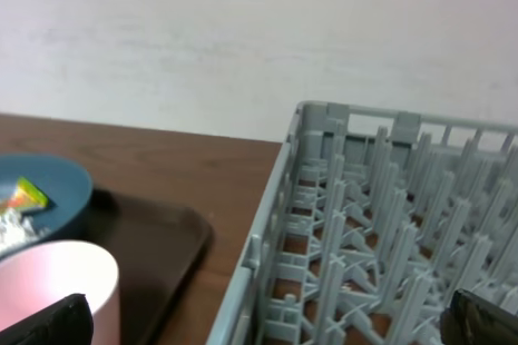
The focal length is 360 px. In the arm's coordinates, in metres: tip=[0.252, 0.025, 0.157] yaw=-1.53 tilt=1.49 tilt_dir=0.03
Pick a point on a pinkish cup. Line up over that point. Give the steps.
Pinkish cup: at (58, 269)
Where the gripper would land: below the picture
Gap right in the picture ≈ -0.128 m
Gap up in the picture ≈ 0.111 m
Picture right, in the arm's axes = (cos(yaw), sin(yaw)) = (cos(-1.53), sin(-1.53)) = (0.041, -0.999)
Picture up, in the arm's axes = (-sin(yaw), cos(yaw)) = (0.999, 0.041)
Move = gap right * picture right + gap up * picture up = -0.128 * (0.041, -0.999) + 0.111 * (0.999, 0.041) = (0.106, 0.132) m
Goal = tip + move = (0.252, 0.025) + (0.106, 0.132) = (0.358, 0.157) m
Length of the move = sqrt(0.106^2 + 0.132^2) = 0.169 m
Lined up before the move (within 0.02 m)? 0.169 >= 0.02, so no
